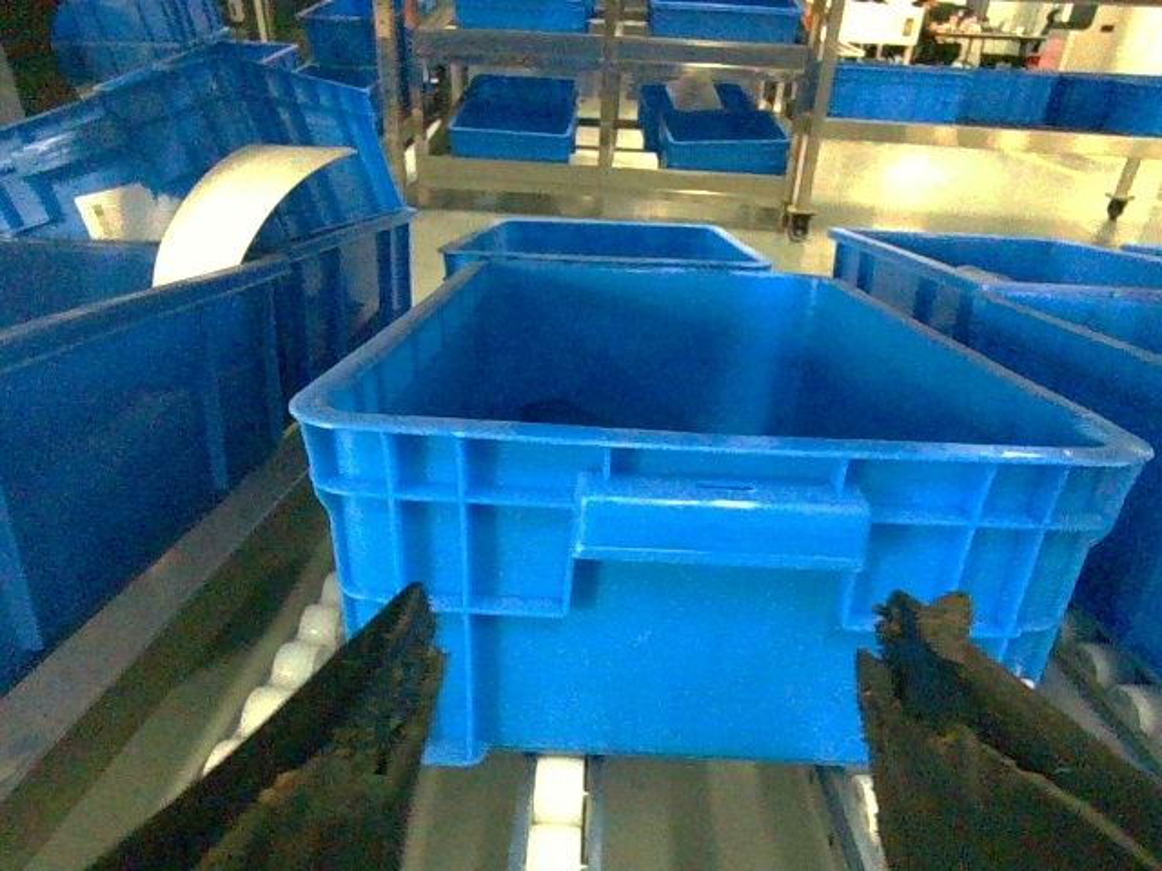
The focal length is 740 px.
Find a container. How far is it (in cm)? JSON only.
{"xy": [650, 534], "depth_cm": 26.0}
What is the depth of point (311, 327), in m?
0.713
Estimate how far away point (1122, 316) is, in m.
0.622
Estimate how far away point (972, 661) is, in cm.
8.1
